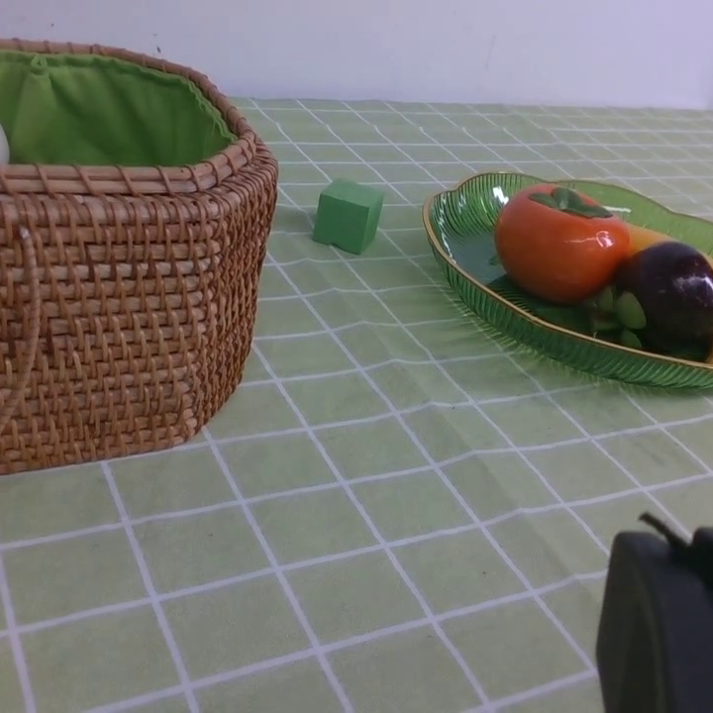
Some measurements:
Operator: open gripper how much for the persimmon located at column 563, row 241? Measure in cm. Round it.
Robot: 8 centimeters
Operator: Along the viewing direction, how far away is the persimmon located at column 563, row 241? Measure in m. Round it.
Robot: 0.52 meters
